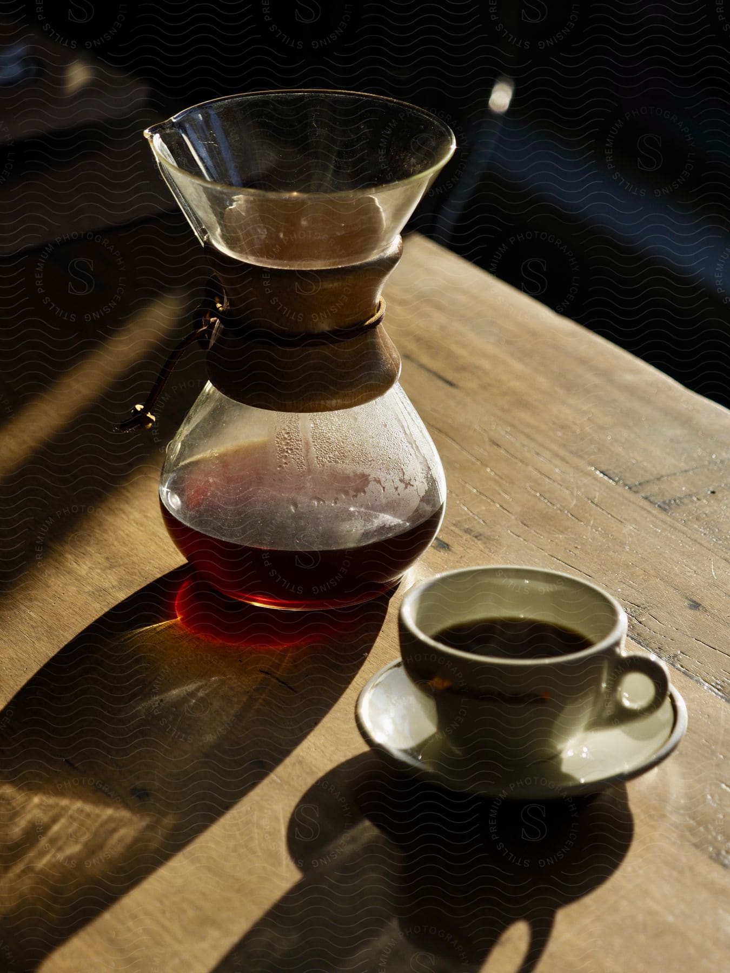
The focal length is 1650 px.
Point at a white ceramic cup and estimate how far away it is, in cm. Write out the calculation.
Location: (517, 683)
Opposite edges: (400, 634), (667, 695)
Span in the image = sqrt((667 - 400)^2 + (695 - 634)^2) = 274 px
Actual span ≈ 11.3 cm
Depth = focal length * actual span / span in the image = 1650 * 11.3 / 274 = 68.0 cm
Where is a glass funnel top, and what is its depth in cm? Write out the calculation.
Location: (300, 171)
Opposite edges: (163, 174), (440, 168)
Span in the image = sqrt((440 - 163)^2 + (174 - 168)^2) = 277 px
Actual span ≈ 13.0 cm
Depth = focal length * actual span / span in the image = 1650 * 13.0 / 277 = 77.4 cm
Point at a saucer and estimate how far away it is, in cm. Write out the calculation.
Location: (545, 778)
Opposite edges: (361, 732), (668, 755)
Span in the image = sqrt((668 - 361)^2 + (755 - 732)^2) = 308 px
Actual span ≈ 12.9 cm
Depth = focal length * actual span / span in the image = 1650 * 12.9 / 308 = 69.1 cm
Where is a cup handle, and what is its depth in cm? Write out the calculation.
Location: (645, 668)
Opposite edges: (611, 724), (656, 657)
Span in the image = sqrt((656 - 611)^2 + (724 - 657)^2) = 81 px
Actual span ≈ 3.3 cm
Depth = focal length * actual span / span in the image = 1650 * 3.3 / 81 = 67.2 cm
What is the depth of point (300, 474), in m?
0.78
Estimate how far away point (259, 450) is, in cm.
78.8
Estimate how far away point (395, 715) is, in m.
0.71
